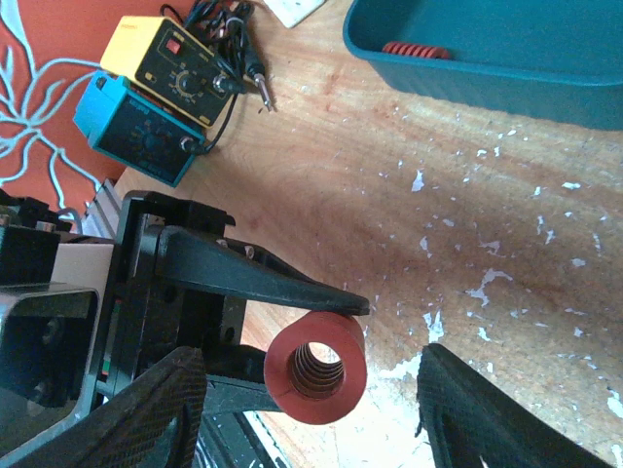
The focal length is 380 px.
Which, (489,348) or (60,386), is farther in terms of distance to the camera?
(489,348)

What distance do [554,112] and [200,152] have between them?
383 mm

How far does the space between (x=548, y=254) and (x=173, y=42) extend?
0.43m

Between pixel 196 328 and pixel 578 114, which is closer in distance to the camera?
pixel 196 328

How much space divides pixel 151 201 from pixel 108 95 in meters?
0.37

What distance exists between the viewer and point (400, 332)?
262 mm

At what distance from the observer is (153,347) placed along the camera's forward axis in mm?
146

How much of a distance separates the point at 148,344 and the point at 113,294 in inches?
1.00

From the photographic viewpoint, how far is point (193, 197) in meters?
0.48

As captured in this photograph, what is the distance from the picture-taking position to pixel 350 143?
1.152 ft

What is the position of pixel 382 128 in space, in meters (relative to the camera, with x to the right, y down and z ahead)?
(0.065, -0.092, 0.335)

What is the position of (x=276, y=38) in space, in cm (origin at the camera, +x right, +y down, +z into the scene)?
(-4.1, -25.2, 49.0)

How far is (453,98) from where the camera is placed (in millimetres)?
286

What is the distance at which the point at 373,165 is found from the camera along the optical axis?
12.87 inches

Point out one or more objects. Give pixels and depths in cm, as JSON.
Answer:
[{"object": "teal tray", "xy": [487, 73], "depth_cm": 21.9}]

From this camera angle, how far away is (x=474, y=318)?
0.24m

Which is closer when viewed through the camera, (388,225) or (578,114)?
(578,114)

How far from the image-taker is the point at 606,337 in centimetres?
19.6
